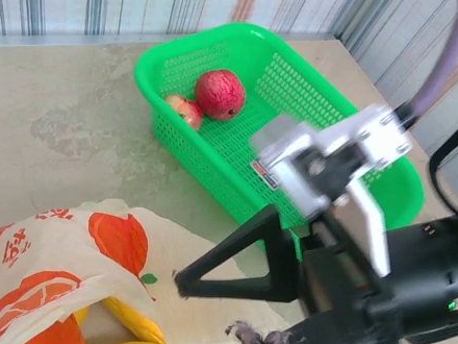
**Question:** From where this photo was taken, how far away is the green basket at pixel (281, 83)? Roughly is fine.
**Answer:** 63 centimetres or so.

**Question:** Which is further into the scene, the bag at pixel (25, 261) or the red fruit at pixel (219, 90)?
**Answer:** That's the red fruit.

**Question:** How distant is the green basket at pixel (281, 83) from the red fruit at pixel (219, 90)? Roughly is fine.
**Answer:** Around 12 centimetres, point to point.

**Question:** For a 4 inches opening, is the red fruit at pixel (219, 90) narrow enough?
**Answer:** Yes

